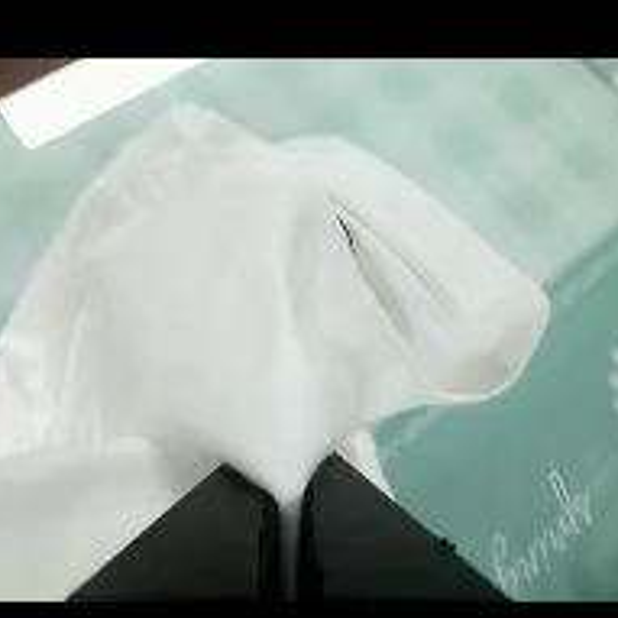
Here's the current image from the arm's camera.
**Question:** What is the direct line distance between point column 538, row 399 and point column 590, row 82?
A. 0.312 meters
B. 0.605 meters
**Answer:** A

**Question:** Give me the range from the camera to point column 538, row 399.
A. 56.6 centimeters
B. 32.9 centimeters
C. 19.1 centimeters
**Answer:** A

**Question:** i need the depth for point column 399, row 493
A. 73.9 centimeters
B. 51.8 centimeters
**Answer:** B

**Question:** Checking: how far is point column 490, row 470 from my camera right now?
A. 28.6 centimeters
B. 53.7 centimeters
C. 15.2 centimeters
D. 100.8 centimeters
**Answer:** B

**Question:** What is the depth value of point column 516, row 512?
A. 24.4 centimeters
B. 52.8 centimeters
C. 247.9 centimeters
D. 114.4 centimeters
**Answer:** B

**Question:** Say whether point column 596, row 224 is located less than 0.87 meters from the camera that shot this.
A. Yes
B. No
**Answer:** A

